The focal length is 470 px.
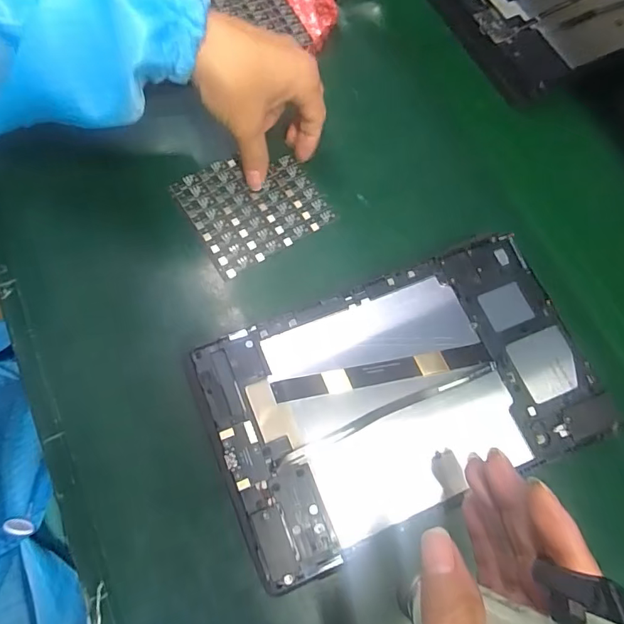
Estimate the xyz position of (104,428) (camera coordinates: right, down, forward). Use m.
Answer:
(-0.137, 0.077, 0.304)

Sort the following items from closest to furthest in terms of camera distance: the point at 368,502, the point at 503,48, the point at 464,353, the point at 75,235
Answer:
the point at 368,502 < the point at 464,353 < the point at 75,235 < the point at 503,48

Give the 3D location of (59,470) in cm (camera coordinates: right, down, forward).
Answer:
(-16.1, 10.1, 29.2)

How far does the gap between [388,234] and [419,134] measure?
102 millimetres

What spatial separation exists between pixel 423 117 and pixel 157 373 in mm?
302

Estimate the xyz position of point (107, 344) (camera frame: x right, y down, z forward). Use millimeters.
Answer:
(-143, 23, 321)

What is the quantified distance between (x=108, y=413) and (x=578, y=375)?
12.22 inches

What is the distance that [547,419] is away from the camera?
0.298 m

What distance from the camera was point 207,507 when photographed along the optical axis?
0.287 metres

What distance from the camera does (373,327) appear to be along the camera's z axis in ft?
1.030

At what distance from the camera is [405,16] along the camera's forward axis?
0.436 metres

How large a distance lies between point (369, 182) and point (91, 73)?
210 mm

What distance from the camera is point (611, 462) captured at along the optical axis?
309 millimetres

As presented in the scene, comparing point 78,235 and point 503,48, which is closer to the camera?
point 78,235

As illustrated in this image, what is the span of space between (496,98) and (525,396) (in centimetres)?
26.4

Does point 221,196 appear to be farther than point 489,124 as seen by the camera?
No

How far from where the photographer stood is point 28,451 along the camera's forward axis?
366mm

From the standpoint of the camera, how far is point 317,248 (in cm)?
35.6

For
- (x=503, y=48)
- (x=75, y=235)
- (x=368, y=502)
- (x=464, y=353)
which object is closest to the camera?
(x=368, y=502)

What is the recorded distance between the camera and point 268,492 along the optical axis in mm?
273

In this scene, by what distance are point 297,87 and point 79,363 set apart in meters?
0.237

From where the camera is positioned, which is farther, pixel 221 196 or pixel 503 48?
pixel 503 48

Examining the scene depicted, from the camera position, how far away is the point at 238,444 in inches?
11.01
